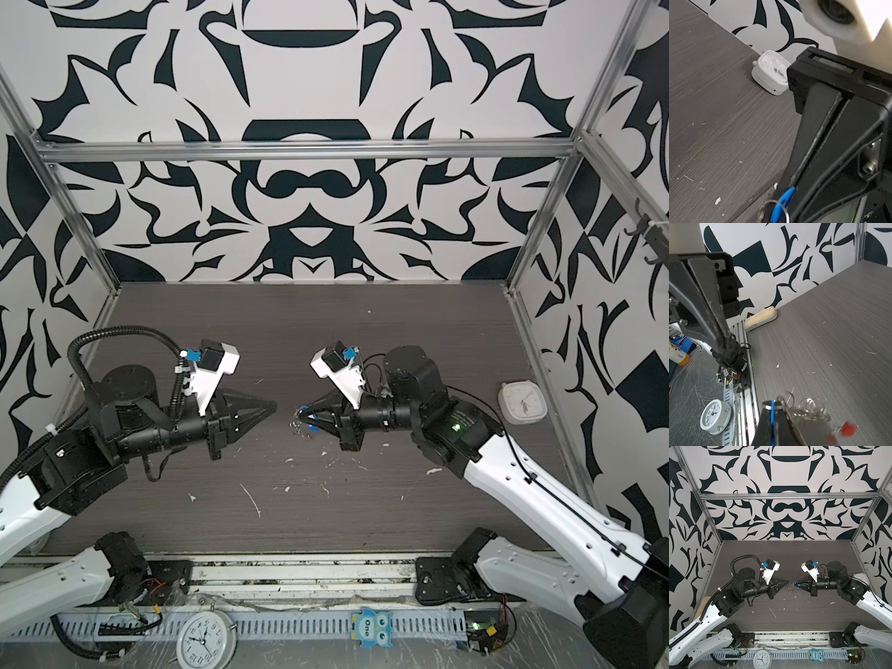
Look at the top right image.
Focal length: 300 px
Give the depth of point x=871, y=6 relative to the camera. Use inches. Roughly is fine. 4 in
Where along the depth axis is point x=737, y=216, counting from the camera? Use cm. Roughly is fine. 47 cm
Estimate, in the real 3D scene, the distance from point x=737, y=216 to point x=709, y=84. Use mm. 275 mm
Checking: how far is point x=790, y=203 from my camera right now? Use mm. 147 mm
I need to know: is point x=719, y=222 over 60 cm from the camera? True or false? False
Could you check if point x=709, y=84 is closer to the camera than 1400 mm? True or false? True
